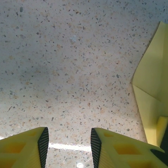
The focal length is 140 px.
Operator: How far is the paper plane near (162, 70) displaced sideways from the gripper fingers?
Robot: 5.1 in right
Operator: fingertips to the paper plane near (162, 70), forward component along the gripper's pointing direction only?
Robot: approximately 4.5 in
